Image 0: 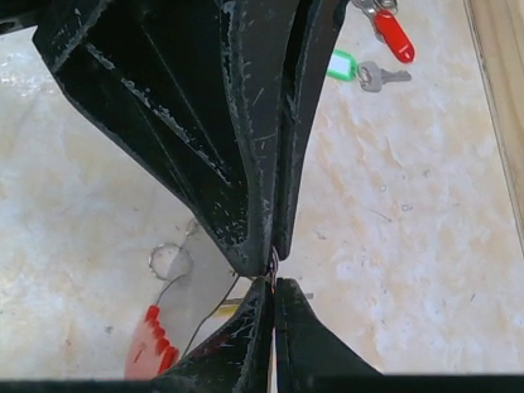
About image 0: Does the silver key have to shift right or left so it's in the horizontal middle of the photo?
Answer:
left
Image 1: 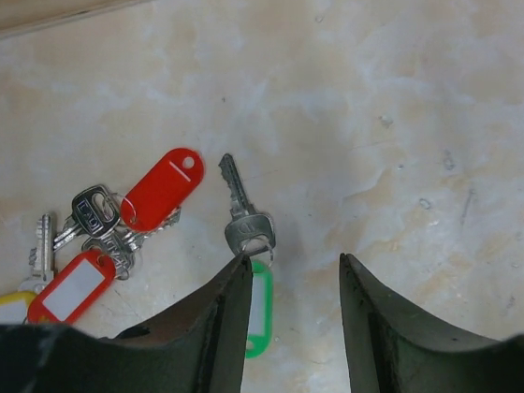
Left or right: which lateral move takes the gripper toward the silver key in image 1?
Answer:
left
